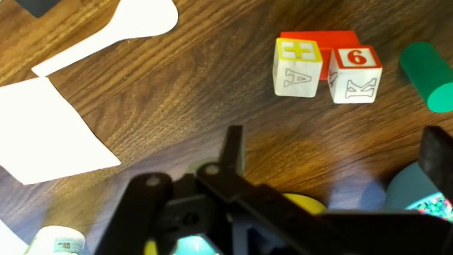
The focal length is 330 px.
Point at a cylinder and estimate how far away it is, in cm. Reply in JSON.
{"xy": [443, 90], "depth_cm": 23.1}
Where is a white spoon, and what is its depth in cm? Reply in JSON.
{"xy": [144, 18], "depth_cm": 24.4}
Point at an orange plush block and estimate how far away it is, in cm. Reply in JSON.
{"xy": [331, 39], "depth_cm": 25.1}
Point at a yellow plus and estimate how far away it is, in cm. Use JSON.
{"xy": [295, 48], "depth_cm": 22.4}
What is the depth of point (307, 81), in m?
0.223
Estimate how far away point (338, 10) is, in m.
0.253
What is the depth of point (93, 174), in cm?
37.1
